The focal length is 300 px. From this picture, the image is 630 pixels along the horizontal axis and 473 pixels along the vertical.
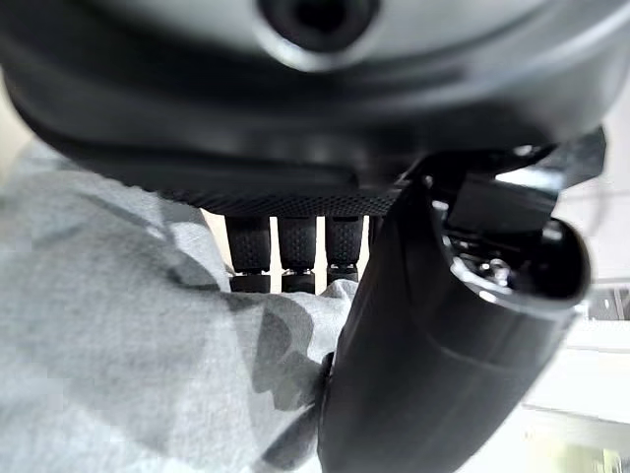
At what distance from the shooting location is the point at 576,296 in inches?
2.25

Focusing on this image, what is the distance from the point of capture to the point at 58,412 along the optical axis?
6.7cm

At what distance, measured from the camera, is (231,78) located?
50 mm

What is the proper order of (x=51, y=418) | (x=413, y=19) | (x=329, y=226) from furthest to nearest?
(x=329, y=226) > (x=51, y=418) > (x=413, y=19)

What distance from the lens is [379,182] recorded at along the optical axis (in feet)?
0.226

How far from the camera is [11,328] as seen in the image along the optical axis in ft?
0.237

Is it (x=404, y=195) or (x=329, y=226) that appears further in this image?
(x=329, y=226)

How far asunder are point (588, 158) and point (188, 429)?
0.368 feet

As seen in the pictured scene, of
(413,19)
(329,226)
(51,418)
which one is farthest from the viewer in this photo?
(329,226)

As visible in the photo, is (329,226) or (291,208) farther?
(329,226)

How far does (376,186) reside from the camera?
71mm

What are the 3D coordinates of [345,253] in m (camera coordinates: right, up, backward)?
(0.008, -0.003, -0.144)

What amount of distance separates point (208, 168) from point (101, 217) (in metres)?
0.049

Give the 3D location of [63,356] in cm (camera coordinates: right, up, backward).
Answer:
(-6.4, -2.6, -7.2)

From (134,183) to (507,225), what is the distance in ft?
0.265

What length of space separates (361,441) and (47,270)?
9.9 centimetres

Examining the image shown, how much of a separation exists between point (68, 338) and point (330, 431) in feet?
0.254

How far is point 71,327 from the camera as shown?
7.4 cm

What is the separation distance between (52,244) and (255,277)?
7.4 cm

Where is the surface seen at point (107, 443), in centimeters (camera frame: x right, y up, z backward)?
(-5.0, -4.4, -6.7)

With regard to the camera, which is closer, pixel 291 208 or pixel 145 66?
pixel 145 66

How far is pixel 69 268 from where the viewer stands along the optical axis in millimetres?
80

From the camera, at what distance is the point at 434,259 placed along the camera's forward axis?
5.7cm
